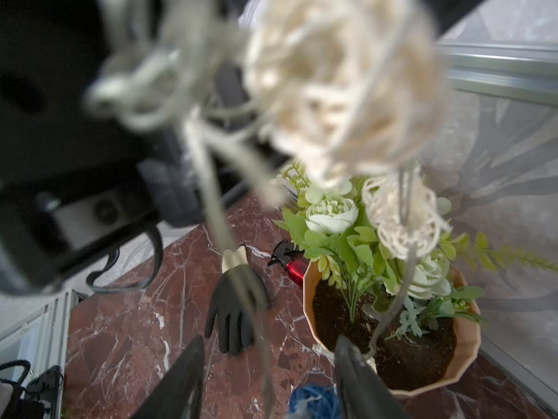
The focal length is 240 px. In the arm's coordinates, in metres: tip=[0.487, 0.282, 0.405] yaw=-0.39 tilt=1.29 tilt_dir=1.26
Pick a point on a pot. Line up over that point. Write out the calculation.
Pot: at (467, 329)
Spot straight below the gripper: below the image
Gap right in the image ≈ 0.178 m
Gap up in the image ≈ 0.078 m
Image right, in the arm's axes = (cos(yaw), sin(yaw)) = (cos(-0.39), sin(-0.39)) = (0.925, -0.380)
Image up, in the arm's axes = (-sin(yaw), cos(yaw)) = (0.380, 0.925)
Move = gap right · image right + gap up · image up = 0.178 · (0.925, -0.380) + 0.078 · (0.380, 0.925) = (0.194, 0.005) m
Goal = tip + move = (0.487, 0.282) + (0.194, 0.005) = (0.681, 0.287) m
Distance to move = √(0.194² + 0.005²) = 0.194 m
Lined up before moving (within 0.02 m)? 0.194 ≥ 0.02, so no
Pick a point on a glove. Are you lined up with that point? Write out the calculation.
Glove: at (234, 325)
Spot straight below the gripper: below the image
Gap right in the image ≈ -0.167 m
Gap up in the image ≈ 0.169 m
Image right, in the arm's axes = (cos(yaw), sin(yaw)) = (cos(-0.39), sin(-0.39)) = (0.925, -0.380)
Image up, in the arm's axes = (-sin(yaw), cos(yaw)) = (0.380, 0.925)
Move = gap right · image right + gap up · image up = -0.167 · (0.925, -0.380) + 0.169 · (0.380, 0.925) = (-0.090, 0.220) m
Goal = tip + move = (0.487, 0.282) + (-0.090, 0.220) = (0.397, 0.502) m
Distance to move = √((-0.090)² + 0.220²) = 0.238 m
Lined up (within 0.02 m)? 0.238 ≥ 0.02, so no
